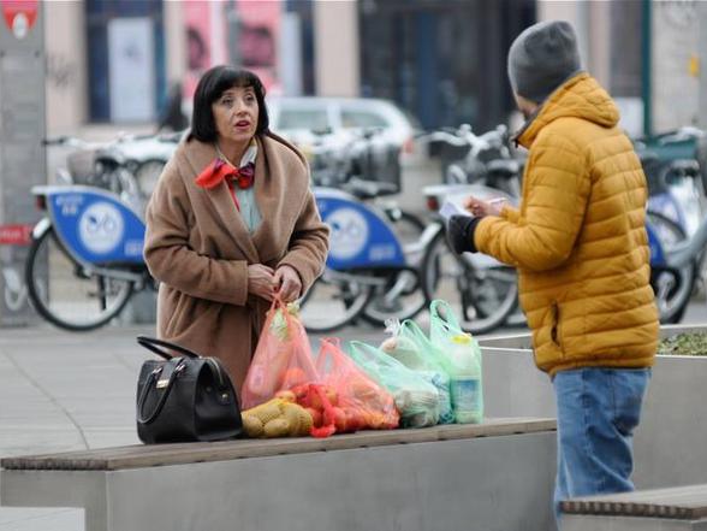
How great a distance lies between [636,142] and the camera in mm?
29831

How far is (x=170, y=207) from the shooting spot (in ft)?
38.8

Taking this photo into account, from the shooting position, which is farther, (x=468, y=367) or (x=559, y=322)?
(x=468, y=367)

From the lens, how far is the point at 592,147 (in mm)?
9937

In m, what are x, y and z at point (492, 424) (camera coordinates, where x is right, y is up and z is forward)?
(0.43, -0.50, 12.34)

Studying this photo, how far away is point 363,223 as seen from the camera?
25.9 m

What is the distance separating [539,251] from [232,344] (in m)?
2.19

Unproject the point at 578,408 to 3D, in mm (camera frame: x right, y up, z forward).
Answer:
(576, -365, 10093)

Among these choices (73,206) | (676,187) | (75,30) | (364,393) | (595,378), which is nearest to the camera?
(595,378)

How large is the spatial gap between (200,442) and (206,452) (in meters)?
0.30

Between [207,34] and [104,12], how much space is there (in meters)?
2.65

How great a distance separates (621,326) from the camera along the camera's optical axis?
394 inches

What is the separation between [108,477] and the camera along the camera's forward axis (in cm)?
1048

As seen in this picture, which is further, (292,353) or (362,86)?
(362,86)

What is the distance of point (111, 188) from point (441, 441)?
15.3 m

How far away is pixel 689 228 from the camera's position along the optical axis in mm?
28997

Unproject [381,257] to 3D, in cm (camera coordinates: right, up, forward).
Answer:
(19, 6, 2601)

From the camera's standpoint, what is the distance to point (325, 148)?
2799 cm

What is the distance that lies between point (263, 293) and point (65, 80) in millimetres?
56997

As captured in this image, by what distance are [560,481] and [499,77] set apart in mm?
63222

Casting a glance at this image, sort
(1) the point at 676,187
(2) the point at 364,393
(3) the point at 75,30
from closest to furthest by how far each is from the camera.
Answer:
(2) the point at 364,393 < (1) the point at 676,187 < (3) the point at 75,30

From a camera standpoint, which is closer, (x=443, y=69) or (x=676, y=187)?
(x=676, y=187)

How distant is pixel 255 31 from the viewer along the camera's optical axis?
68545 mm
